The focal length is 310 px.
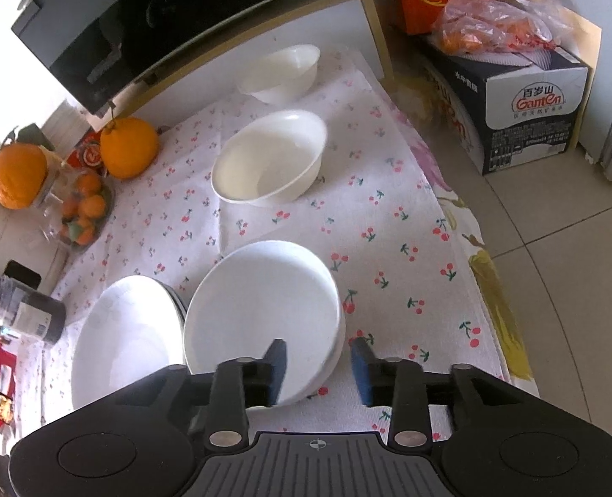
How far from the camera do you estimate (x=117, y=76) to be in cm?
36.6

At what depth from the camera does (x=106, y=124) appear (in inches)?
18.54

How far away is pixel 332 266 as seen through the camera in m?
0.248

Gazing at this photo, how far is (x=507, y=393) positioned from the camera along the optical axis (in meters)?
0.063

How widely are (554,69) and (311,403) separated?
0.620m

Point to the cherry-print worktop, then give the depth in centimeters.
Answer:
(386, 232), 24.2 centimeters

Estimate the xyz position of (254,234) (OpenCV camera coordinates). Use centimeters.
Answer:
(-4.8, -1.3, 29.7)

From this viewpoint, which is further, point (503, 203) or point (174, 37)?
point (503, 203)

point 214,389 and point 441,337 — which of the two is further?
point 441,337

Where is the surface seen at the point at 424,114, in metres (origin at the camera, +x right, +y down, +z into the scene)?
(0.256, -0.300, 0.620)

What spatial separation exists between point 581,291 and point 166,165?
731mm

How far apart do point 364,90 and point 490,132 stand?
30.5 centimetres

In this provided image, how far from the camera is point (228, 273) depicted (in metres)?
0.197

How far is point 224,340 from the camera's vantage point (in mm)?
190

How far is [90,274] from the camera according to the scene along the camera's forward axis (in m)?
0.390

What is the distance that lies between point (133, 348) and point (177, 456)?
0.945ft

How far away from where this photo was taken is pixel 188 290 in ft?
0.974

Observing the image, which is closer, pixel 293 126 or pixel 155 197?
pixel 293 126
